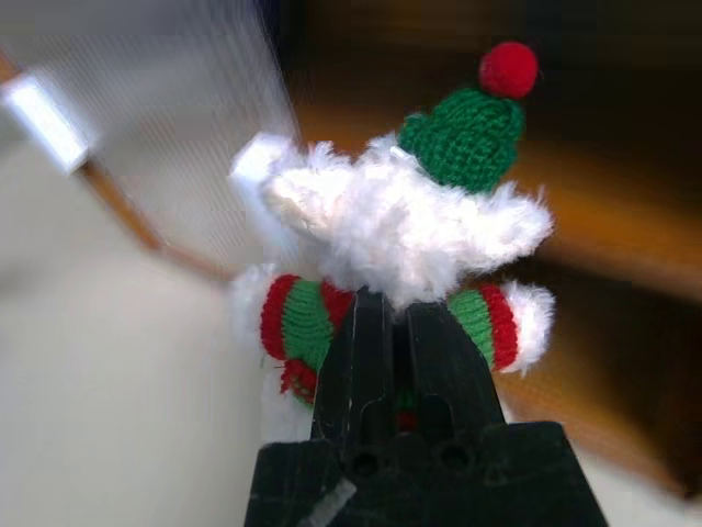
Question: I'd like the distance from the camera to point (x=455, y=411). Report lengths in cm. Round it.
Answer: 7 cm

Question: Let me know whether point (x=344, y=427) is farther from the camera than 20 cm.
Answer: no

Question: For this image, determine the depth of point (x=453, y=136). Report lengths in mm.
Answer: 115 mm

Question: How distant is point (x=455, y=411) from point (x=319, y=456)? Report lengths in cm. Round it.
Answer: 2 cm

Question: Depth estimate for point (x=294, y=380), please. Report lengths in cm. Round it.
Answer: 13 cm

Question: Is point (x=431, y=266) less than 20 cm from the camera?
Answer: yes

